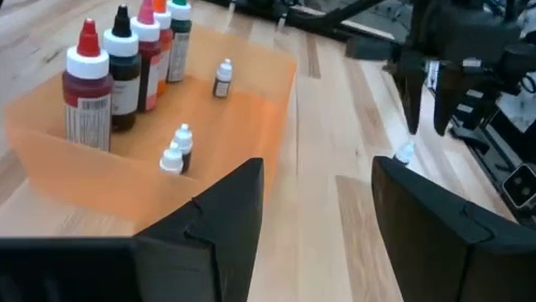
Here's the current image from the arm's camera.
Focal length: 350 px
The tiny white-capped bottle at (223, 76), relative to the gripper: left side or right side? left
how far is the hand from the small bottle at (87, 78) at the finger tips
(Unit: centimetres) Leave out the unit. 21.8
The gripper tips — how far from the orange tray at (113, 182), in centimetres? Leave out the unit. 18.9
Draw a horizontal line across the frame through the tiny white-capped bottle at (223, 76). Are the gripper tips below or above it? below
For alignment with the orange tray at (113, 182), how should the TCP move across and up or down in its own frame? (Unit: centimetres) 13.3 to the left / 7.2 down
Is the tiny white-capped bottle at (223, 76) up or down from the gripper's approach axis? down
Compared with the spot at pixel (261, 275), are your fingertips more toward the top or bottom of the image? top
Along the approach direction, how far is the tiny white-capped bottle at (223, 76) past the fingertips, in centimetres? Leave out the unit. 32.1
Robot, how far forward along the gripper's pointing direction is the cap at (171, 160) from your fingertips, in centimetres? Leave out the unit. 14.9
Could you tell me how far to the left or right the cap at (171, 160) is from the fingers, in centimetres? 10.4 to the left
